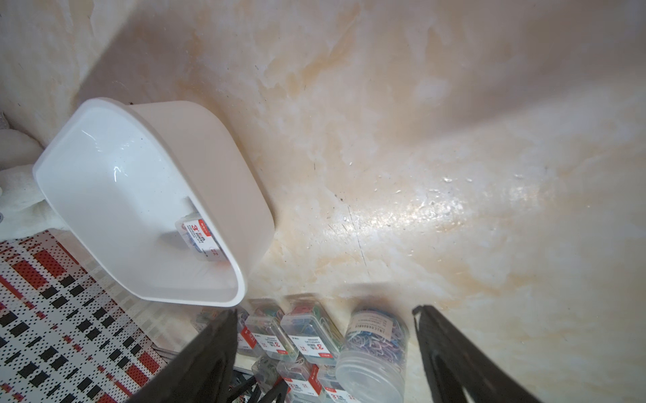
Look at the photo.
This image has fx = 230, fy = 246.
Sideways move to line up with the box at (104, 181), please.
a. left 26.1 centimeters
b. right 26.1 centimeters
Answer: a. left 26.1 centimeters
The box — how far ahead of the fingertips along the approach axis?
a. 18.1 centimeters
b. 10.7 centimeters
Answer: a. 18.1 centimeters
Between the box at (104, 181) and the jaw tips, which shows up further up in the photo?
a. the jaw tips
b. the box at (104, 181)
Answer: b. the box at (104, 181)
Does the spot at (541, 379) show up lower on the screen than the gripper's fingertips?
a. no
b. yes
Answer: b. yes
